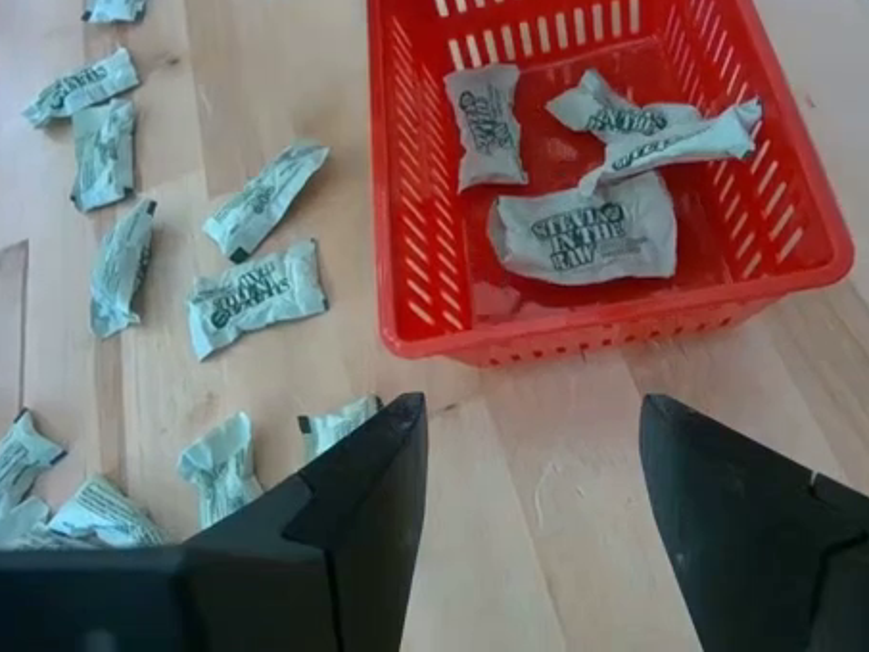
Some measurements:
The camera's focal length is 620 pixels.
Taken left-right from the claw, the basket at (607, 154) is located 32 mm right.
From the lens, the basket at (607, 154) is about 209 mm away.
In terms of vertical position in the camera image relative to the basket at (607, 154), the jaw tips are further down.
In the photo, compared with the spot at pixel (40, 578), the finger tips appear higher.
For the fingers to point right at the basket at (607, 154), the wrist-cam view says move up.
